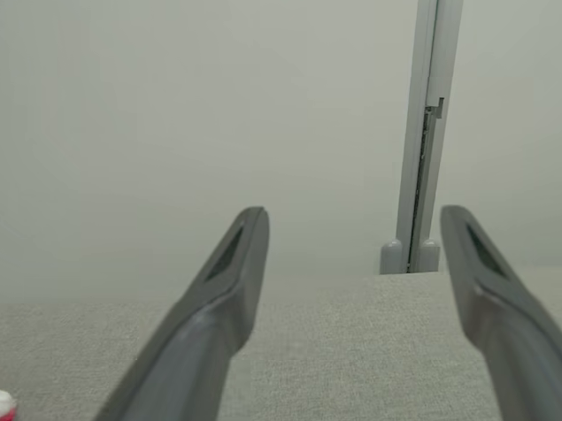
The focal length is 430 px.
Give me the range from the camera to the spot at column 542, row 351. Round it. 6 cm
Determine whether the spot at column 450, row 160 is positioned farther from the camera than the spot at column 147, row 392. Yep
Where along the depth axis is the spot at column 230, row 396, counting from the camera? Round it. 29 cm
